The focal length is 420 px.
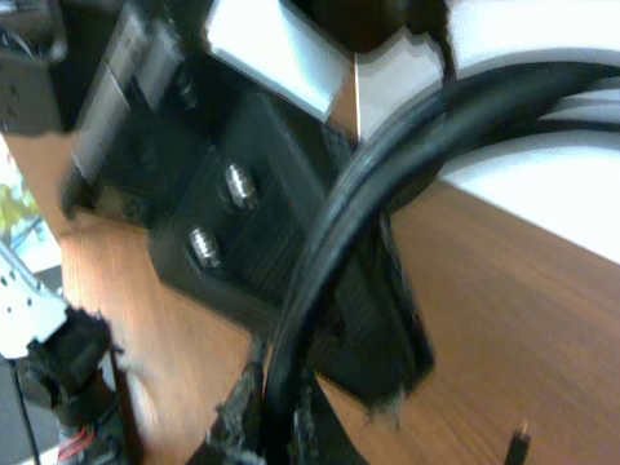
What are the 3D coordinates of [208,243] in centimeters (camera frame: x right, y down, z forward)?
(-2.9, 0.3, 11.7)

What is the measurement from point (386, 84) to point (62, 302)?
0.856 m

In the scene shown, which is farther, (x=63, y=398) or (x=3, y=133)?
(x=63, y=398)

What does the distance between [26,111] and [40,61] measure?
0.029m

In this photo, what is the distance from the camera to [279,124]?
103mm

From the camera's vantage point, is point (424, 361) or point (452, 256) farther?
point (452, 256)

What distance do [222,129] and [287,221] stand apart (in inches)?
1.24

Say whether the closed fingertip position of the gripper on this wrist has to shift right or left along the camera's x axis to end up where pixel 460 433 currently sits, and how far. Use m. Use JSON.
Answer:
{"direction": "right", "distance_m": 0.170}

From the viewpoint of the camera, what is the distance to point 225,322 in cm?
63.8

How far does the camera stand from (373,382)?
87 millimetres

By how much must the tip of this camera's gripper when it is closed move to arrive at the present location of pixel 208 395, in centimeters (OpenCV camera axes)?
(-12.4, 17.5, 43.5)

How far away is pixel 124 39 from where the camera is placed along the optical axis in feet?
0.347

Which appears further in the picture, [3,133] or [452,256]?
[452,256]

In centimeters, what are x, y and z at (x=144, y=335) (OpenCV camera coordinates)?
(-25.6, 15.8, 63.0)

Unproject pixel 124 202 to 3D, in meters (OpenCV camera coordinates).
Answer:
(-0.057, -0.009, 0.124)

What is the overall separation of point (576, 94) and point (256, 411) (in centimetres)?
7.5

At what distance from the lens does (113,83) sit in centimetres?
10.8

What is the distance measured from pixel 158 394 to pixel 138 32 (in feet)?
1.746

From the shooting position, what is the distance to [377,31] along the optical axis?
0.422 feet

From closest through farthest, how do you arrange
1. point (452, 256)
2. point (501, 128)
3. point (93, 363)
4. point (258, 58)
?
point (501, 128), point (258, 58), point (93, 363), point (452, 256)

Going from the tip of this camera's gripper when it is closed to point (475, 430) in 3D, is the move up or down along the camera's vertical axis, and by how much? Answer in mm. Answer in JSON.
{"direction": "down", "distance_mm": 183}

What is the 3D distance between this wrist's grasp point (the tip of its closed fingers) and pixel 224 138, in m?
0.065

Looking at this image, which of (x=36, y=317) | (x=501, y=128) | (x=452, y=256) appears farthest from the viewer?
(x=452, y=256)

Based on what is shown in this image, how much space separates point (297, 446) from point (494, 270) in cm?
69.5

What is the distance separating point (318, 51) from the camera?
0.433ft

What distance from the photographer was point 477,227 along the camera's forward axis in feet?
2.592

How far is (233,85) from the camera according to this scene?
11.0cm
